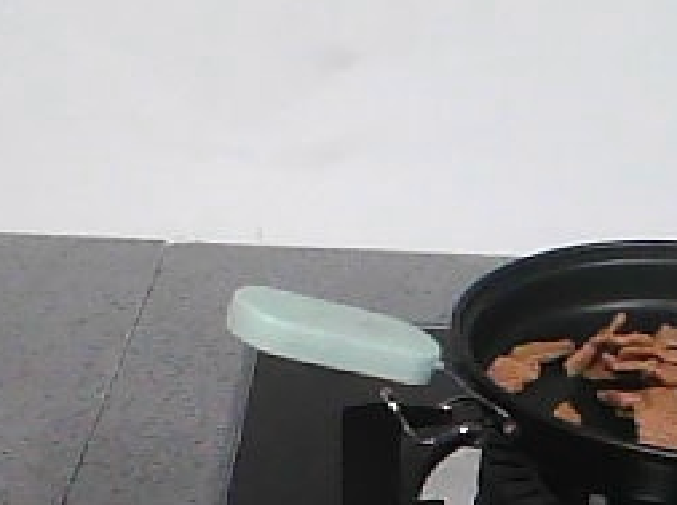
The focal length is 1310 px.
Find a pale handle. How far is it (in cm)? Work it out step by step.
Location: (293, 327)
Edge pixels: (228, 311), (436, 360)
Span in pixels = √((436 - 228)² + (360 - 311)²) = 214 px
Physical span ≈ 6.2 cm
Depth = focal length × physical span / span in pixels = 1310 × 6.2 / 214 = 38.0 cm
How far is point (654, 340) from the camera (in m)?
0.442
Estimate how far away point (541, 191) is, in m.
0.690
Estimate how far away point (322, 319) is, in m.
0.375
